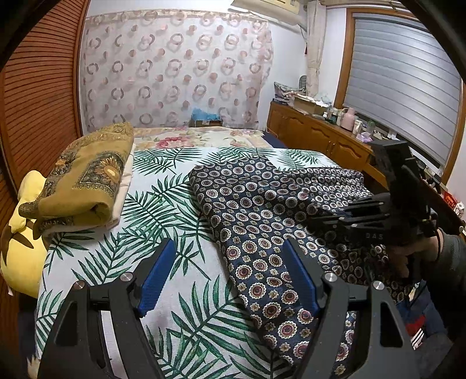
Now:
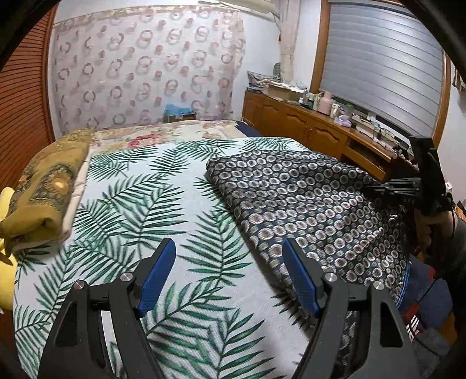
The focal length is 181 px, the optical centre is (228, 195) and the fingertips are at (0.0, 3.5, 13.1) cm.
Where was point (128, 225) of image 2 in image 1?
[183, 218]
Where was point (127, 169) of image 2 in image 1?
[174, 166]
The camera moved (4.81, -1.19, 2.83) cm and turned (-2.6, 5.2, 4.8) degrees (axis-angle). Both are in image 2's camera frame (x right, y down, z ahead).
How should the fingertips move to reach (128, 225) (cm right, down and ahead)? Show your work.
In image 1: (183, 218)
Lens distortion: too large to triangulate
Depth ≈ 19.8 cm
Right of the camera ≈ -12.5 cm
Down from the camera ≈ 3.7 cm
From the fingertips = (right, down, depth) − fingertips = (-12.5, 3.7, 19.8) − (0.0, 3.5, 13.1) = (-12.5, 0.2, 6.7) cm
Between the fingers? no
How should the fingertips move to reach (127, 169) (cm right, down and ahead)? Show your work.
In image 1: (174, 166)
Lens distortion: too large to triangulate
Depth ≈ 29.2 cm
Right of the camera ≈ -18.6 cm
Down from the camera ≈ -4.8 cm
From the fingertips = (right, down, depth) − fingertips = (-18.6, -4.8, 29.2) − (0.0, 3.5, 13.1) = (-18.6, -8.3, 16.1) cm
Between the fingers? no
